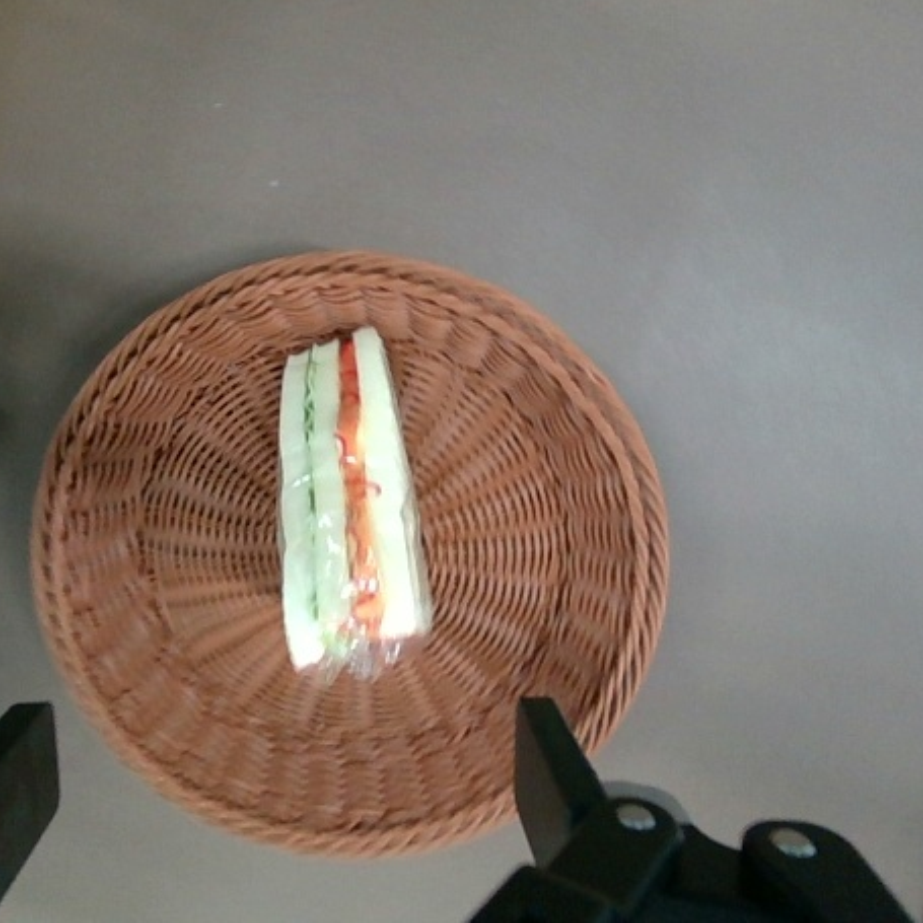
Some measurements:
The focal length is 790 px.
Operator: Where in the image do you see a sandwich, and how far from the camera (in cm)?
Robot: <353, 504>, 30.9 cm
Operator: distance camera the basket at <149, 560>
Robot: The camera is 40.6 cm from the basket at <149, 560>.
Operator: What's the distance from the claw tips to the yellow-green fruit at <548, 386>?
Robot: This photo doesn't show any yellow-green fruit.
